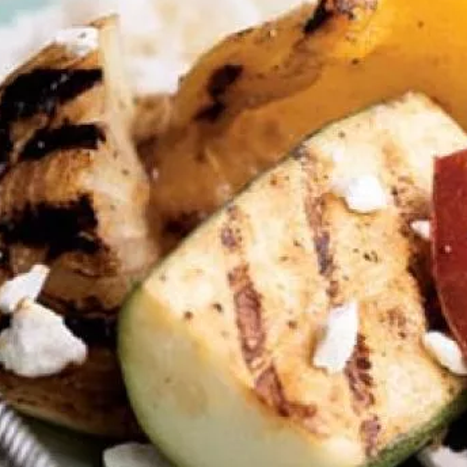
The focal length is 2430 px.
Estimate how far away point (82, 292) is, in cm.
40.9
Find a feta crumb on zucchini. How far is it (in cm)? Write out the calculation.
Position in the image: (338, 338)
Edges: (326, 371), (350, 302)
Apparent size = √((350 - 326)² + (371 - 302)²) = 73 px
Actual size ≈ 1.2 cm
Depth = focal length × actual size / apparent size = 2430 × 1.2 / 73 = 39.9 cm
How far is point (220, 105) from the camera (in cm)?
43.7
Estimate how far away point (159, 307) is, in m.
0.374
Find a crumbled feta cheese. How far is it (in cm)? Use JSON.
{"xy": [37, 342], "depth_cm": 40.2}
